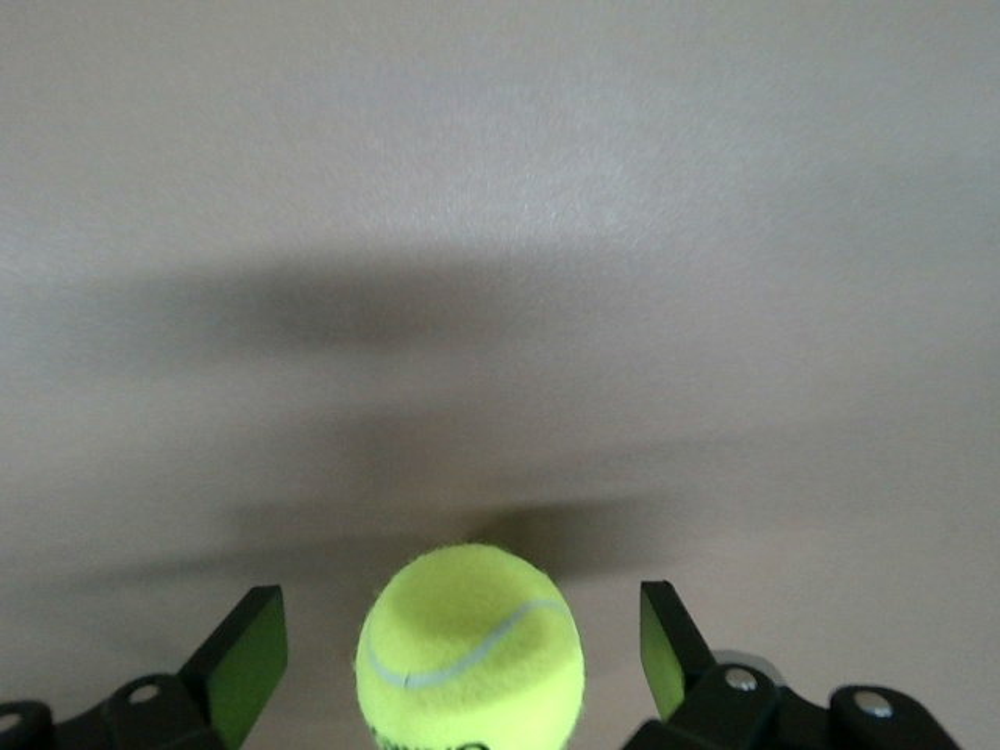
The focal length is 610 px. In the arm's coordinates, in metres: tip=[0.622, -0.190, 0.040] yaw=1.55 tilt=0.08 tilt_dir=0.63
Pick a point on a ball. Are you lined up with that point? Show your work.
Ball: pixel (472, 647)
Spot straight below the gripper: (464, 586)
Error right in the picture ≈ 0.002 m
Error up in the picture ≈ -0.010 m
Picture right, in the arm's axes = (cos(yaw), sin(yaw)) = (cos(1.55), sin(1.55)) = (0.021, 1.000)
Picture up, in the arm's axes = (-sin(yaw), cos(yaw)) = (-1.000, 0.021)
Move = error right * picture right + error up * picture up = 0.002 * (0.021, 1.000) + (-0.010) * (-1.000, 0.021) = (0.010, 0.002) m
Goal = tip + move = (0.622, -0.190) + (0.010, 0.002) = (0.632, -0.188) m
Distance to move = sqrt(0.010^2 + 0.002^2) = 0.010 m
Lined up (within 0.02 m)? 0.010 < 0.02, so yes
